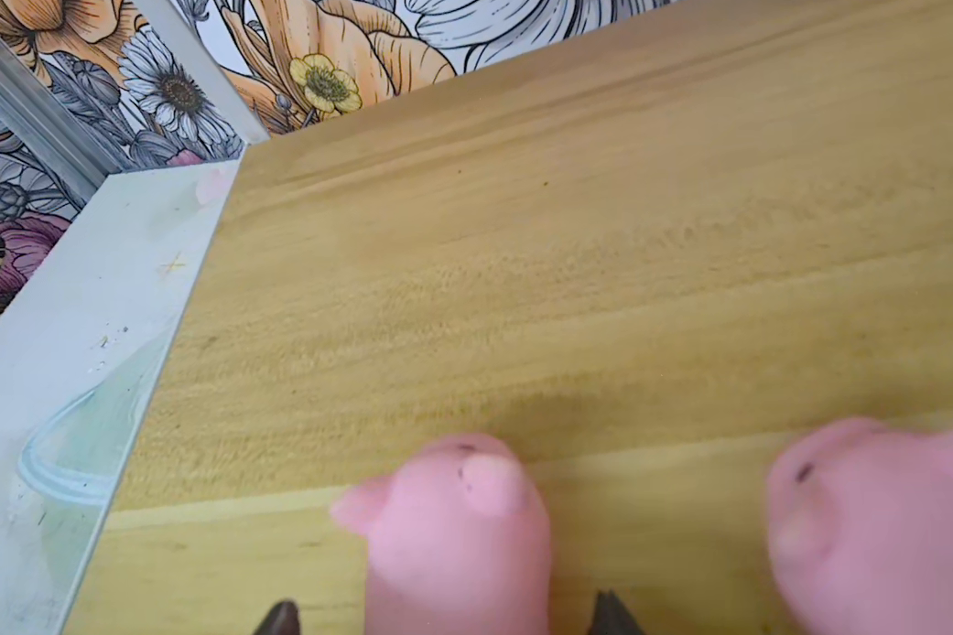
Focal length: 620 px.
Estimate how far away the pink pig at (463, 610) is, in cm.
8.6
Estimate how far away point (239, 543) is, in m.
0.138
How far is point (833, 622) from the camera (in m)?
0.075
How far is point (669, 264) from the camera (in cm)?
13.7
